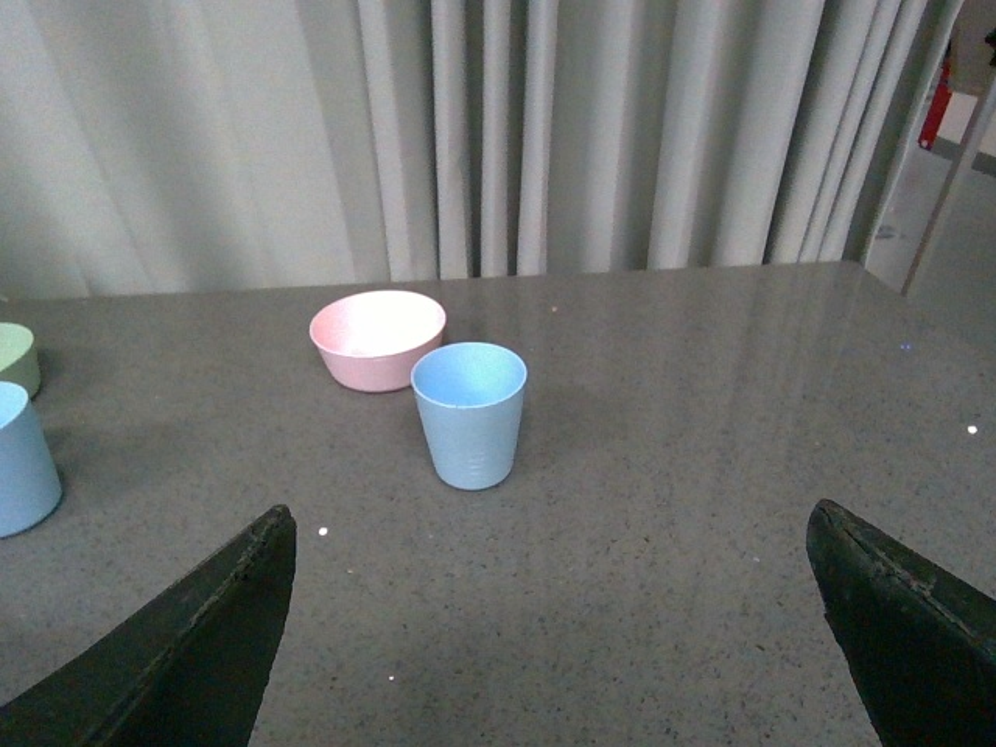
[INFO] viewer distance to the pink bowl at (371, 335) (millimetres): 595
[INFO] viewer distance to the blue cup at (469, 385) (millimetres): 450
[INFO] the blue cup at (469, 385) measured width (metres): 0.065
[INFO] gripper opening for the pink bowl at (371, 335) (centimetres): 11.2
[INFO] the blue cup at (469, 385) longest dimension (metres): 0.103
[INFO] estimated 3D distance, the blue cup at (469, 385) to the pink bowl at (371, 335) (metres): 0.182
